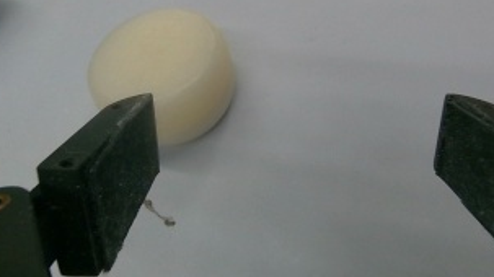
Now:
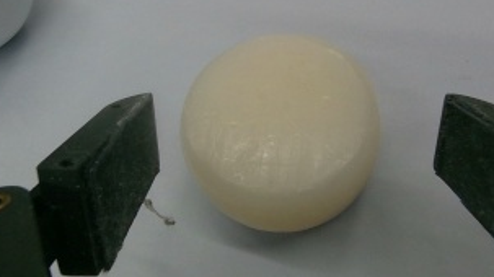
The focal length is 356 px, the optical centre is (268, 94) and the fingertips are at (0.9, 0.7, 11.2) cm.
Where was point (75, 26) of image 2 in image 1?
[26, 24]
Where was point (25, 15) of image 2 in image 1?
out of view
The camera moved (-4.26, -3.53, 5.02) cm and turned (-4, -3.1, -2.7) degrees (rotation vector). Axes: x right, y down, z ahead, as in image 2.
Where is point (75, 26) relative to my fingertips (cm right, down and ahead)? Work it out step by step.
Match in image 1: (26, 24)
Lens distortion: small
With the camera's turn undone = (26, 24) rotated by (4, 3.1, 2.7) degrees = (53, -10)
Shift in y = -10 − 26 = -36 px
Pixels from centre = -10 − 94 = -104 px
Depth = (focal length × move down − pixels from centre × move ahead) / shift = (356 × (-3.53) − (-104) × 5.02) / (-36) = (-1256.68 − (-522.08)) / (-36) = -734.6 / (-36) = 20.4 cm
Right of the camera = (x − centre x) × depth / focal length = (75 − 268) × 20.4 / 356 = -11.1 cm
Down from the camera = (y − centre y) × depth / focal length = (26 − 94) × 20.4 / 356 = -3.9 cm
From the fingertips = (right, down, depth) − fingertips = (-11.1, -3.9, 20.4) − (0.9, 0.7, 11.2) = (-12.0, -4.6, 9.2) cm
Is that point where the fingertips would close? no
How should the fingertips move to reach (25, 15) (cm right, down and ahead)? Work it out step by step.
Match in image 1: out of view, so can't triangulate
Depth by eye ≈ 18.7 cm
Right of the camera = (x − centre x) × depth / focal length = (25 − 268) × 18.7 / 356 = -12.8 cm
Down from the camera = (y − centre y) × depth / focal length = (15 − 94) × 18.7 / 356 = -4.1 cm
From the fingertips = (right, down, depth) − fingertips = (-12.8, -4.1, 18.7) − (0.9, 0.7, 11.2) = (-13.7, -4.8, 7.5) cm
Is that point where the fingertips would close? no
